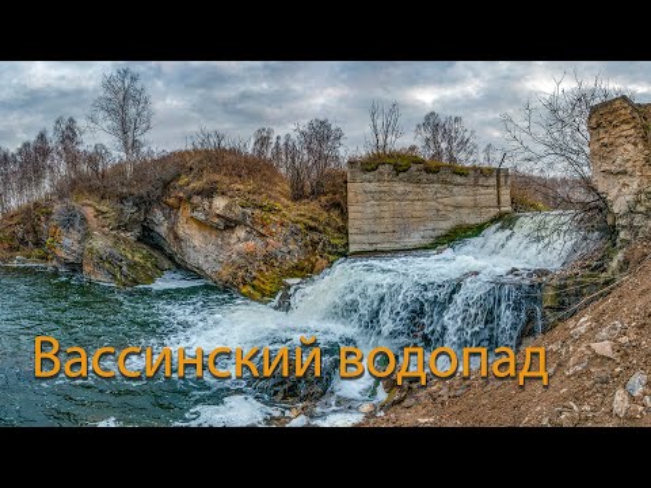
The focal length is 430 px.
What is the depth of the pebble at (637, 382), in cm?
335.0
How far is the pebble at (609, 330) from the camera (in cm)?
409.0
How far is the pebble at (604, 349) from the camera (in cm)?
389.3
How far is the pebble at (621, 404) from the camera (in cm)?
328.1
